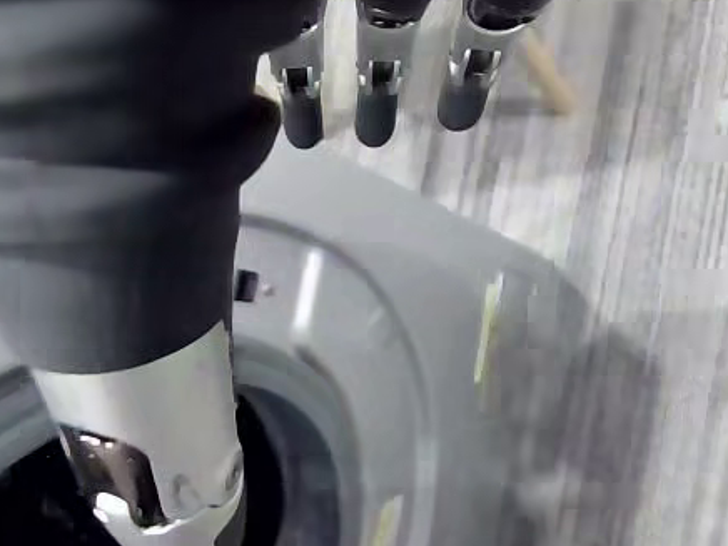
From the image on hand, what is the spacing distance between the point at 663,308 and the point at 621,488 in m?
0.18

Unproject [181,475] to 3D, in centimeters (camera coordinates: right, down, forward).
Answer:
(-2.9, 3.3, 8.0)

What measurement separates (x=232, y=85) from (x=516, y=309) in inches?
19.81

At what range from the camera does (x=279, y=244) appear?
0.817 feet

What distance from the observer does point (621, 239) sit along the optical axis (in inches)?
21.89

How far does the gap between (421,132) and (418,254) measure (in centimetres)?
41.3

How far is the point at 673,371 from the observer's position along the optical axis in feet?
1.69

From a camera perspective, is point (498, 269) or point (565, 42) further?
point (565, 42)

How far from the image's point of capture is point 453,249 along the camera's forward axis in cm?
40.3

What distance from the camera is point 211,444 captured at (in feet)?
0.26

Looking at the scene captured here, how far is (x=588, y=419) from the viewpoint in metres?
0.55

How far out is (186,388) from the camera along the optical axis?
0.07 metres

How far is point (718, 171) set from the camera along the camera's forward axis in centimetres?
51.6

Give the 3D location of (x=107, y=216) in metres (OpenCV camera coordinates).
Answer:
(-0.027, -0.006, 0.051)

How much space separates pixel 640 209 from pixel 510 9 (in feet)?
1.74

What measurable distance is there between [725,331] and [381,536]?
1.228 feet

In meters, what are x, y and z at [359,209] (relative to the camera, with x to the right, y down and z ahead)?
(-0.003, -0.038, 0.299)

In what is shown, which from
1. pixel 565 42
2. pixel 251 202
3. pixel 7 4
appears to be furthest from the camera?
pixel 565 42

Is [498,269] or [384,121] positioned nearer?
[384,121]

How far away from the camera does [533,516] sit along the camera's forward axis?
568 mm

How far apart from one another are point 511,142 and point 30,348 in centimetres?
64.6

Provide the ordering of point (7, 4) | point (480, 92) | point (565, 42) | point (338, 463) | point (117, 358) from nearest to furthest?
point (7, 4)
point (117, 358)
point (480, 92)
point (338, 463)
point (565, 42)
